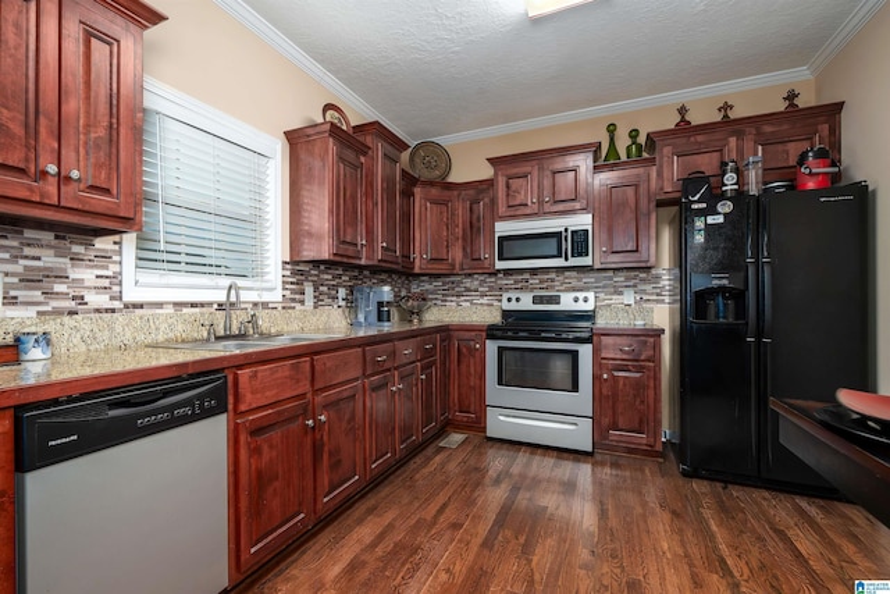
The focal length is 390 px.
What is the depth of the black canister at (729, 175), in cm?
252.7
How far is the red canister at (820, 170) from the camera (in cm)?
231.6
